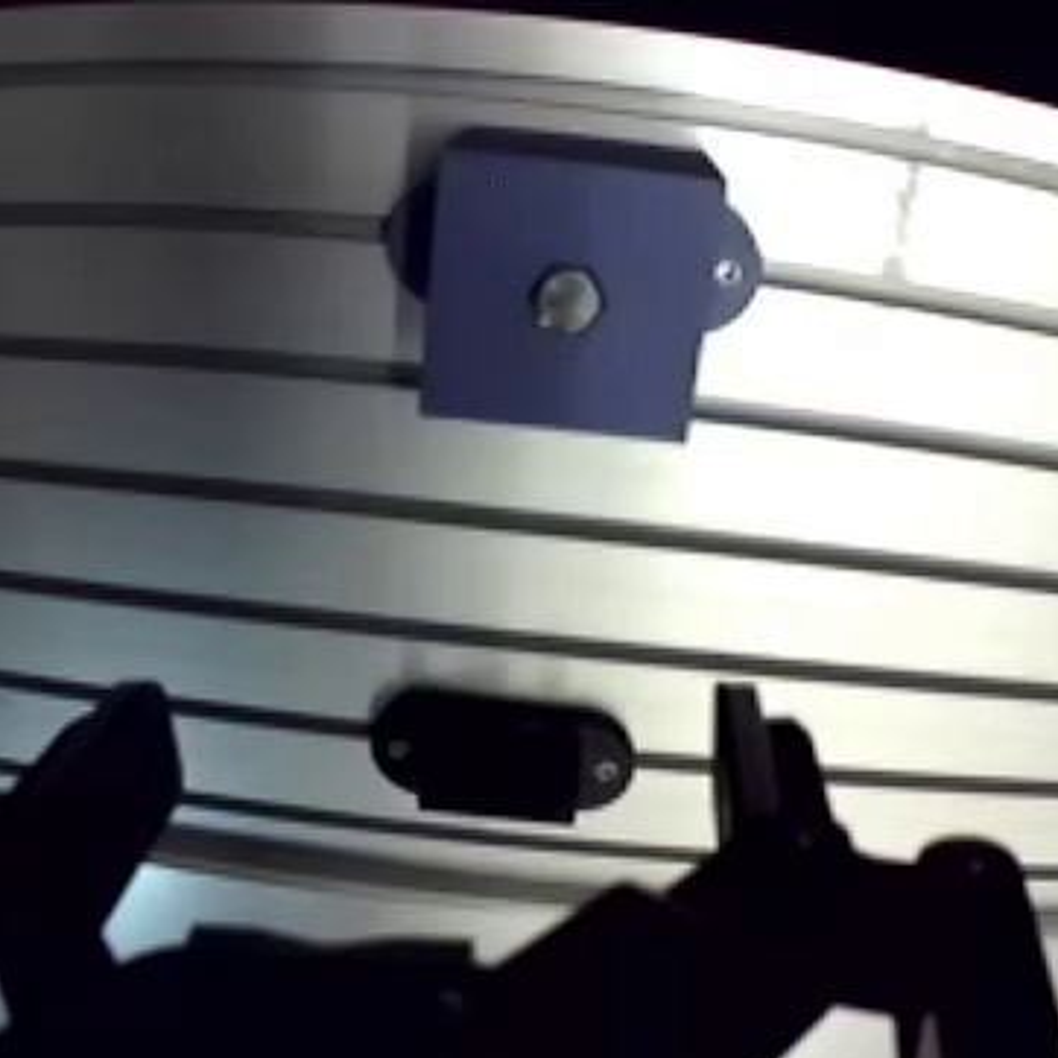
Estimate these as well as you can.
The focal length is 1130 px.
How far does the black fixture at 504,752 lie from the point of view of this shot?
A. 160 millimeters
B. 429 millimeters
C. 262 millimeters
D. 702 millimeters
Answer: B. 429 millimeters
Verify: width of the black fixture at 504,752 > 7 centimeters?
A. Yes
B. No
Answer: B. No
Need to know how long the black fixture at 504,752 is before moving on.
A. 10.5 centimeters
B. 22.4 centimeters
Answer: A. 10.5 centimeters
